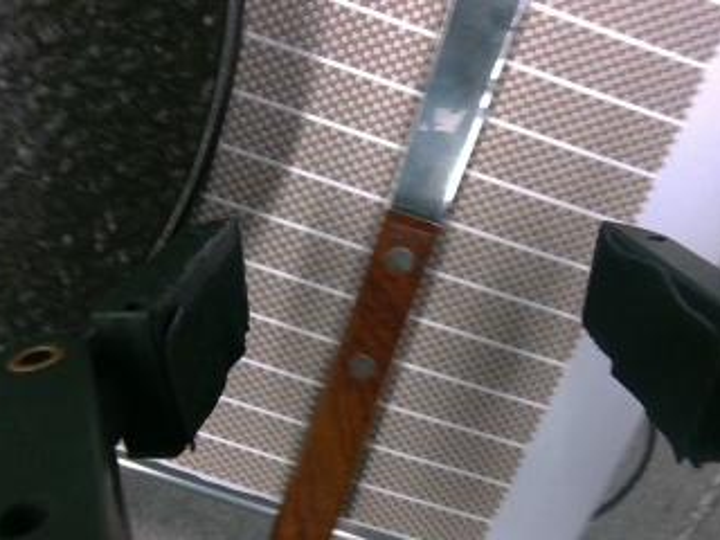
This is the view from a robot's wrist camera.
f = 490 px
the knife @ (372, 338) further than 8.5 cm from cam yes
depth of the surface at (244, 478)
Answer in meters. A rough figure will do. 0.14 m
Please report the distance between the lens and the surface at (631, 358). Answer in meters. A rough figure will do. 0.08 m
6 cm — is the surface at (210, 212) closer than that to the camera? no
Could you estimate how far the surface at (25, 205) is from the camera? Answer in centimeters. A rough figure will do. 11 cm
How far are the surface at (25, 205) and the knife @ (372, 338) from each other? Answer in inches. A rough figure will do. 3 in
